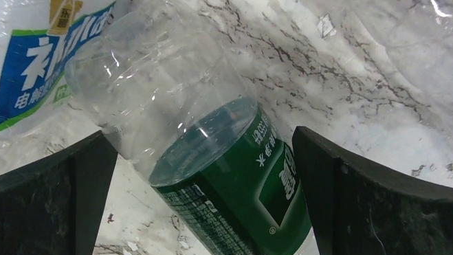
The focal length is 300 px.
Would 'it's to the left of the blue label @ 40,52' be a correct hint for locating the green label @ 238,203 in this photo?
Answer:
No.
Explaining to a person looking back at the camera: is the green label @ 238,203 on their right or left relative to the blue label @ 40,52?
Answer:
Left.
